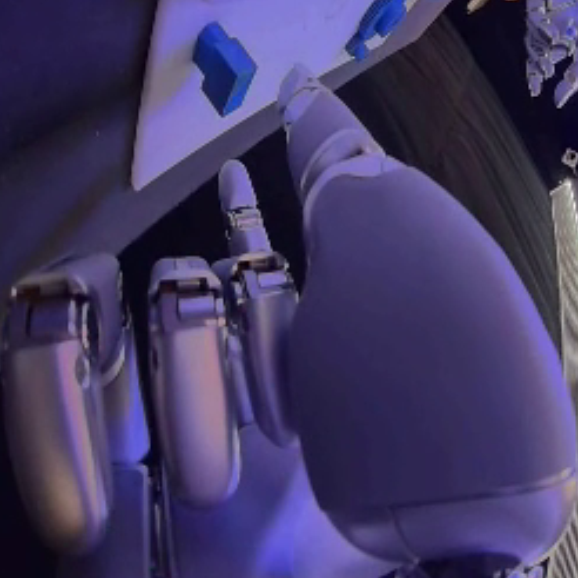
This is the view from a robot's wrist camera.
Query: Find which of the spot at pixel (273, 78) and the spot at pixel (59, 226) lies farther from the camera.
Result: The spot at pixel (273, 78).
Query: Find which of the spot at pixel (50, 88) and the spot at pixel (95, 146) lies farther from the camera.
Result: The spot at pixel (95, 146).
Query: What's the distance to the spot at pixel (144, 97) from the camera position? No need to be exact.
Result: About 121 mm.
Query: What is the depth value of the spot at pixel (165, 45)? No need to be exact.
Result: About 103 mm.
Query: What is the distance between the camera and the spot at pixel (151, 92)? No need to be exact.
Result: About 120 mm.
